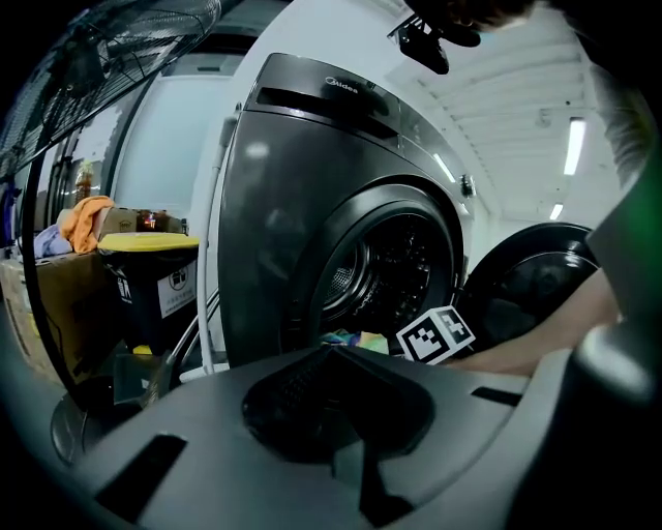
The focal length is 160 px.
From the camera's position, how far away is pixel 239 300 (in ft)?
0.465

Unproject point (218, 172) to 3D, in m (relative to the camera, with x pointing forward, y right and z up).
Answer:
(0.299, -0.266, 0.238)

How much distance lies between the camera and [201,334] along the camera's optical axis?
1.157ft

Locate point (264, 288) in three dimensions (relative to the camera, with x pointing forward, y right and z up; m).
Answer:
(0.149, -0.063, -0.019)

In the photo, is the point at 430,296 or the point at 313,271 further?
the point at 430,296

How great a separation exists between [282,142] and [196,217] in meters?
0.815

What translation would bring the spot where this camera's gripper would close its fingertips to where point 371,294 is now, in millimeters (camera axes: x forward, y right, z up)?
(646, 210, -71)

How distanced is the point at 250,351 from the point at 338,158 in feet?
0.770

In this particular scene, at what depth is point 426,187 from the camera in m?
0.219

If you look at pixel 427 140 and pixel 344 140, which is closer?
pixel 344 140

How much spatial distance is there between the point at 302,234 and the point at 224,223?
0.074 m

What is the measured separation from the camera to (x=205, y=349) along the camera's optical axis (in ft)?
1.154

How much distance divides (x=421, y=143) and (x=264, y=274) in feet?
0.994

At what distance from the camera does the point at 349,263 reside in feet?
2.451

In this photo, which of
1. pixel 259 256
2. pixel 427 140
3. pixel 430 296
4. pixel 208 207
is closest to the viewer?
pixel 259 256

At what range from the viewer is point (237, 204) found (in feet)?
0.405

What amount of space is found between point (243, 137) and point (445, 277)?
18.95 inches

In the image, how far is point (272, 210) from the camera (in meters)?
0.136

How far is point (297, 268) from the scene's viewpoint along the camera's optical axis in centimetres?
16.3

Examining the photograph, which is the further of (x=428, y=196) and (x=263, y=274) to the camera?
(x=428, y=196)

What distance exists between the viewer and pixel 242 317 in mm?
146

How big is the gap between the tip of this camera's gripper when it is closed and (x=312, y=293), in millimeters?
80

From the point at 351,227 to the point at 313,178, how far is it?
68mm

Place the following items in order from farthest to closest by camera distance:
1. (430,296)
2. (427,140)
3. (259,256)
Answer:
(430,296)
(427,140)
(259,256)

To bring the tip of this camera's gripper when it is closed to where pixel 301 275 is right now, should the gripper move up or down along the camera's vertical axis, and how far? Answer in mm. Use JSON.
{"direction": "up", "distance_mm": 46}

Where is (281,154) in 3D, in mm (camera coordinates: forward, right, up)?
(128, -44, 111)

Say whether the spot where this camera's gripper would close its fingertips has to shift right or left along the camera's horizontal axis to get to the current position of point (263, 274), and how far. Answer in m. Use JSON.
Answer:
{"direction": "left", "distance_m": 0.071}
